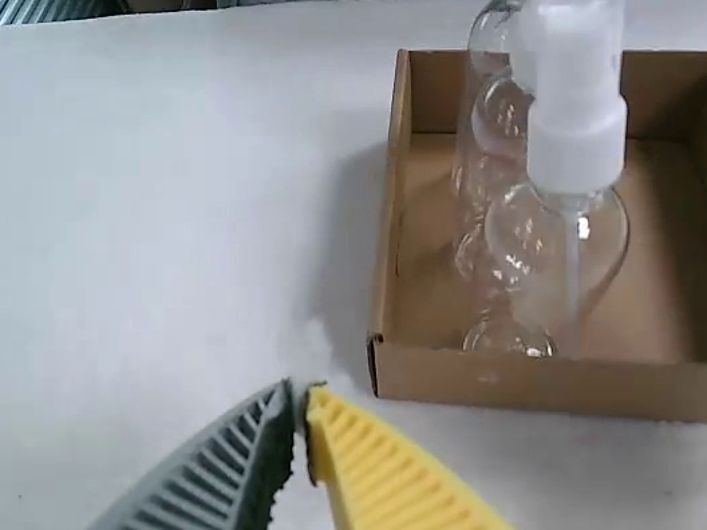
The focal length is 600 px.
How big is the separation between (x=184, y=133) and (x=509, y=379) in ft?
0.722

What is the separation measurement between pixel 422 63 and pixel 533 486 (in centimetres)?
19.4

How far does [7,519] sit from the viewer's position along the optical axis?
0.716ft

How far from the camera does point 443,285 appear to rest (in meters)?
0.263

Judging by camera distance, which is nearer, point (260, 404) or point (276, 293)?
point (260, 404)

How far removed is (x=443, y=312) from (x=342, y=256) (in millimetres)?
54

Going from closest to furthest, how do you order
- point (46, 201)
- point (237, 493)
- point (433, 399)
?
1. point (237, 493)
2. point (433, 399)
3. point (46, 201)

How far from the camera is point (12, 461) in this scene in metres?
0.231

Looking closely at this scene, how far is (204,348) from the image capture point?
254 millimetres

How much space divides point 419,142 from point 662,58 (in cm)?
11.5

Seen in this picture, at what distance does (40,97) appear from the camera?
0.356 m

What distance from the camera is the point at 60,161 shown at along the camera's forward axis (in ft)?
1.062

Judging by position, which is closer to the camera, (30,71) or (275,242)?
(275,242)

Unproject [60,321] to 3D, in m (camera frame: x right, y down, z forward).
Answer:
(-0.131, 0.025, 0.266)

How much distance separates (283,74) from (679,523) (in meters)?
0.290

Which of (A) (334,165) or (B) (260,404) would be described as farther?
(A) (334,165)

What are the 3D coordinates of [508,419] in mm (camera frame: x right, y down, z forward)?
(58, 58, 228)

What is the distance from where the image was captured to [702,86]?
282 millimetres

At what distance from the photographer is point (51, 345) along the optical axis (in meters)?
0.259

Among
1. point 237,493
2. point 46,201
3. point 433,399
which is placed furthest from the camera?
point 46,201

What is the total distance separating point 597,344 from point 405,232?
95 mm

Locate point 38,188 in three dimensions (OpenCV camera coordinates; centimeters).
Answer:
(-16.5, -4.0, 31.4)

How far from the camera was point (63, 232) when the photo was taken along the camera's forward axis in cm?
29.5
